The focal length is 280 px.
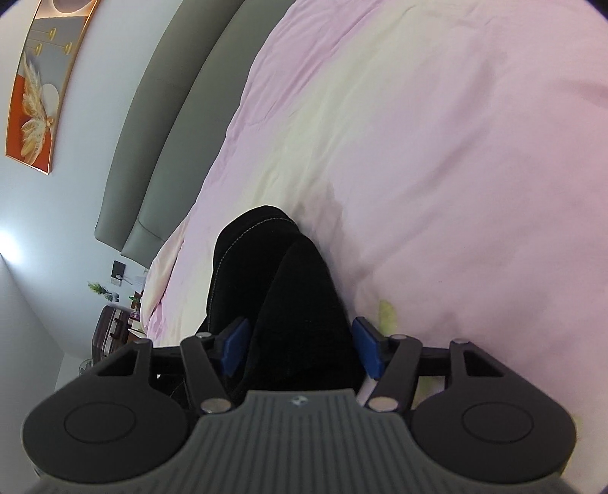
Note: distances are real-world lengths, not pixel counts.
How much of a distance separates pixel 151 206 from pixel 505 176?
1266 millimetres

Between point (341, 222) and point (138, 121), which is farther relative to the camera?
point (138, 121)

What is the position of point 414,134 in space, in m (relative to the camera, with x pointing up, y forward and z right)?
(0.079, 0.162, 0.073)

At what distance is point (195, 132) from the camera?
0.87 m

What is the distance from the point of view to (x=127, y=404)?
0.05 meters

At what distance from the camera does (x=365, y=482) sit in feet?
0.12

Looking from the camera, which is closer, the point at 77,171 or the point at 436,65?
the point at 436,65

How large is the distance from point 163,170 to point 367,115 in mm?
1004

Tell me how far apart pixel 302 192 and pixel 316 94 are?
0.505ft

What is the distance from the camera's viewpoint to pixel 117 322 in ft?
5.88

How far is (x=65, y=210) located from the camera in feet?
4.13

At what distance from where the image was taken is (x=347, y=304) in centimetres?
17.0

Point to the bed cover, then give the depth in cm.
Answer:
[437, 171], 14.0 cm

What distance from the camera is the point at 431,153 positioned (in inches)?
5.77

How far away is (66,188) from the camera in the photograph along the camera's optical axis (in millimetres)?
1160

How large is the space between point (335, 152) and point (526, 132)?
6.54 inches

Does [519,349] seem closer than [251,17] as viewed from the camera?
Yes

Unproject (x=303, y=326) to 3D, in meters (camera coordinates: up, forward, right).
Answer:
(-0.033, 0.133, 0.001)
